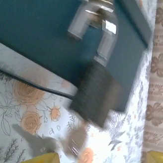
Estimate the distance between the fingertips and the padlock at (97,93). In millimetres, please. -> 34 millimetres
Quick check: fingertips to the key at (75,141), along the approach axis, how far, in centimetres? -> 17.0 centimetres
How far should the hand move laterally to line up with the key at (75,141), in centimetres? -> 4.0 centimetres left
